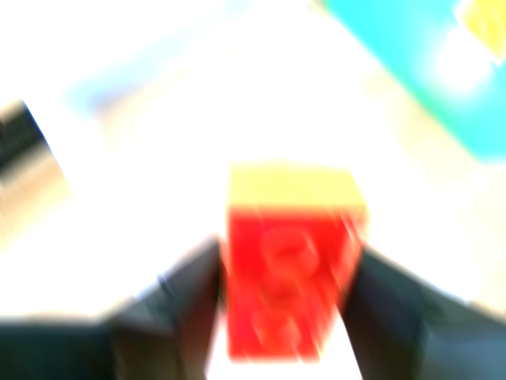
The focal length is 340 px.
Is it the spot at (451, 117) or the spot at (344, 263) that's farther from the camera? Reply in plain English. The farther one is the spot at (451, 117).
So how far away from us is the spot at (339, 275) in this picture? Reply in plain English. It's about 8.7 cm away.
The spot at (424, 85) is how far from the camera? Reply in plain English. Depth: 20.8 cm.
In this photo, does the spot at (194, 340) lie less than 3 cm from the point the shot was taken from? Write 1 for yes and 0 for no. 0
